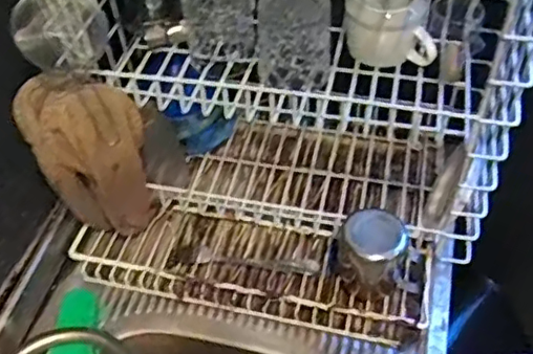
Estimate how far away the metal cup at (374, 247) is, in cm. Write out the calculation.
Edges: (372, 208), (373, 296)
Actual span ≈ 10.4 cm
Span in pixels = √((373 − 372)² + (296 − 208)²) = 88 px
Focal length ≈ 620 px
Depth = focal length × actual span / span in pixels = 620 × 10.4 / 88 = 73.3 cm
